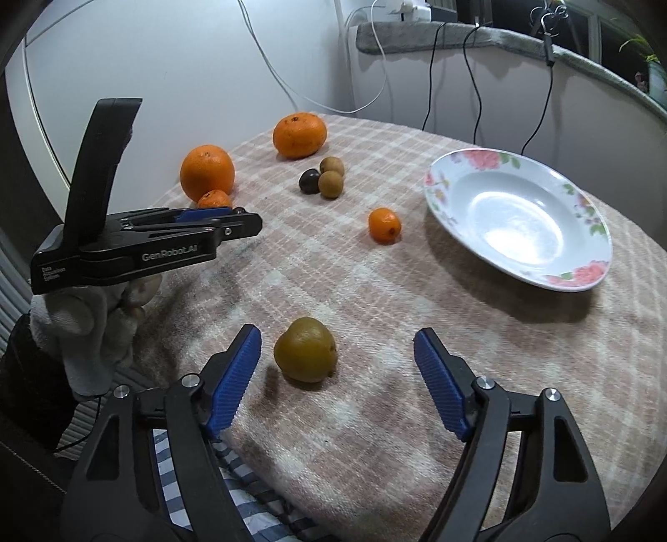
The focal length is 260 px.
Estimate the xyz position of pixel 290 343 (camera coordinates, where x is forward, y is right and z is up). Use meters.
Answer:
(0.118, -0.021, -0.038)

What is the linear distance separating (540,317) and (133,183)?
0.504 metres

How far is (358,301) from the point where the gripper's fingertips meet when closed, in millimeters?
36

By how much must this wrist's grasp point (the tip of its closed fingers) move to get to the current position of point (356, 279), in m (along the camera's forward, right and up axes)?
(0.043, 0.013, 0.026)

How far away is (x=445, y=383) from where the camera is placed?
0.075 m

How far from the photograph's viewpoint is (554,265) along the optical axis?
14.0 cm

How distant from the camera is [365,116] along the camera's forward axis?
0.580 m

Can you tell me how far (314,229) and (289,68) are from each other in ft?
1.353

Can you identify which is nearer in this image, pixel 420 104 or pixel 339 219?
pixel 339 219

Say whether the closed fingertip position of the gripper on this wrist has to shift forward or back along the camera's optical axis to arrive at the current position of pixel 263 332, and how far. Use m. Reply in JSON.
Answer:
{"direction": "forward", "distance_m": 0.024}

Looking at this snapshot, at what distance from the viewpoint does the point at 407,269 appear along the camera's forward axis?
0.562 feet

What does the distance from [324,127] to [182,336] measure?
289 mm

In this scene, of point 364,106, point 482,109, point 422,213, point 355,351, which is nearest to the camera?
point 355,351

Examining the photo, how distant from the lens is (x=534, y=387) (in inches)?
3.88

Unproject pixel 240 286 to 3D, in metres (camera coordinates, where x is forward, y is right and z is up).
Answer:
(0.181, -0.070, -0.017)

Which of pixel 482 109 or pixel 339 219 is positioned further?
pixel 482 109

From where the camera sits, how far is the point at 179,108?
29.4 centimetres

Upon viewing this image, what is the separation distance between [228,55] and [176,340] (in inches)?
17.22

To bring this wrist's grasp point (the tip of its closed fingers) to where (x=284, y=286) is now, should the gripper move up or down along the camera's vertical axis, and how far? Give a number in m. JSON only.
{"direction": "up", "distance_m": 0.021}

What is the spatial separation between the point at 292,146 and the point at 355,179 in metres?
0.101

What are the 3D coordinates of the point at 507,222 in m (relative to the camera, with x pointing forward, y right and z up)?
(0.181, 0.146, 0.035)

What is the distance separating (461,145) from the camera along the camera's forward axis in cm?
29.6

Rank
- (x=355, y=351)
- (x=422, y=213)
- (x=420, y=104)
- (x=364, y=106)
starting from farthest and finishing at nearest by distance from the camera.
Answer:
(x=364, y=106)
(x=420, y=104)
(x=422, y=213)
(x=355, y=351)

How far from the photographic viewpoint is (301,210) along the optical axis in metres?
0.234

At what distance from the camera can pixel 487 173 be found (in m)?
0.210

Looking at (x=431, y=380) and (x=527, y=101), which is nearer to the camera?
(x=431, y=380)

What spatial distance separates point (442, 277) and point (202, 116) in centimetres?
42.0
